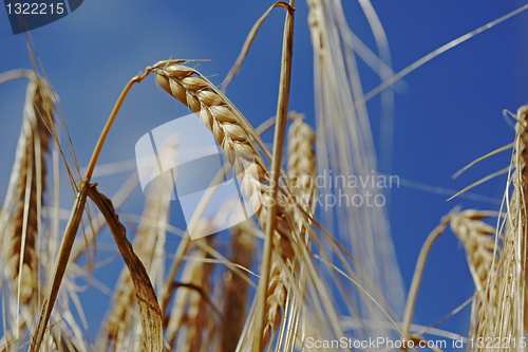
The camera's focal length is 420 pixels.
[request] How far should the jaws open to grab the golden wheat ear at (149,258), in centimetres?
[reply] 1.2 centimetres
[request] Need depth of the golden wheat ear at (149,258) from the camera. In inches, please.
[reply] 6.4 inches
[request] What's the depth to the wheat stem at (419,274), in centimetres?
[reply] 15.4 centimetres
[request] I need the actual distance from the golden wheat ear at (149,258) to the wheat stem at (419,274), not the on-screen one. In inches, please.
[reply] 4.0 inches
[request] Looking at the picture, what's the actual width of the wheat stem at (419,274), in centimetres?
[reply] 0.3 centimetres
